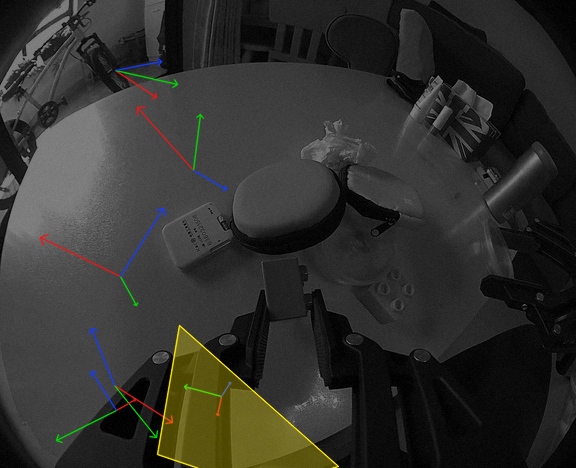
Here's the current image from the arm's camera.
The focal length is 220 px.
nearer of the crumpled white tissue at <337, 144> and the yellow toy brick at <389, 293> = the yellow toy brick
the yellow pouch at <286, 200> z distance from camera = 13.0 cm
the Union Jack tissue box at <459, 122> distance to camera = 28.2 cm
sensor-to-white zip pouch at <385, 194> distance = 16.0 cm
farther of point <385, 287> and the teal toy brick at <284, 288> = point <385, 287>
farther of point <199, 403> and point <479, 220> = point <479, 220>
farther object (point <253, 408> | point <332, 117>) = point <332, 117>
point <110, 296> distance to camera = 12.2 cm
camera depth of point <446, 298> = 17.1 cm
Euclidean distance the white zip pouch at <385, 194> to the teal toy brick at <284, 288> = 11.1 cm
